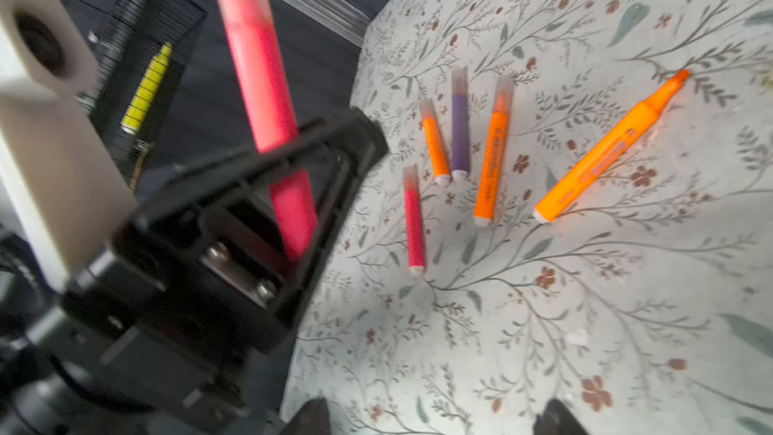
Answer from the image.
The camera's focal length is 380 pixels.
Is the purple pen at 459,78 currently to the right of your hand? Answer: Yes.
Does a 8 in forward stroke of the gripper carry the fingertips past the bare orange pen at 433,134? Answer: No.
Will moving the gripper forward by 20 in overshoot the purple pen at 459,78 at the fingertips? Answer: Yes.
